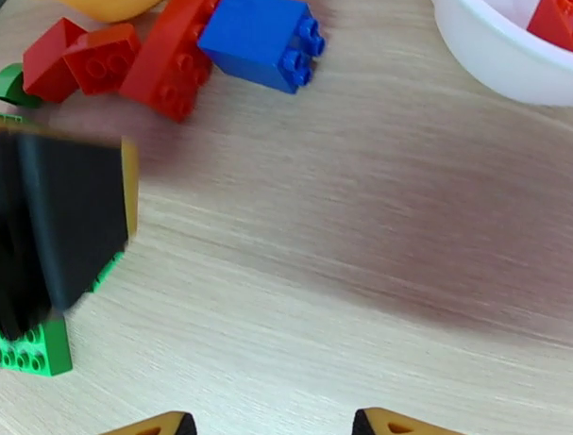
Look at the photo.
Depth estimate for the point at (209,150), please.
18.1 centimetres
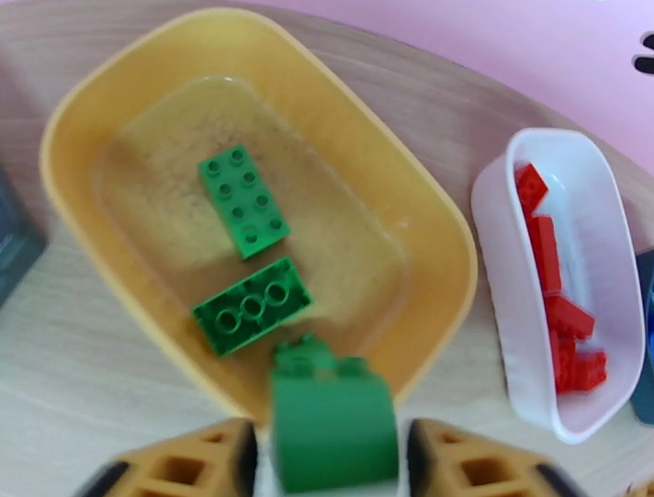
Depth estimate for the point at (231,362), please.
22.0 centimetres
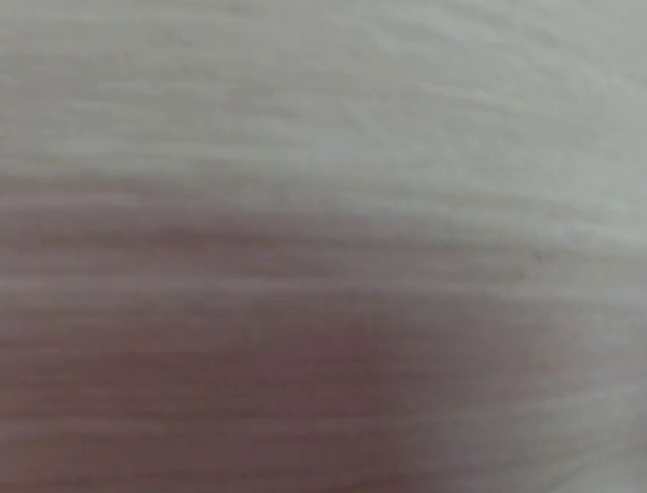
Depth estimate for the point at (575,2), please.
14.4 centimetres
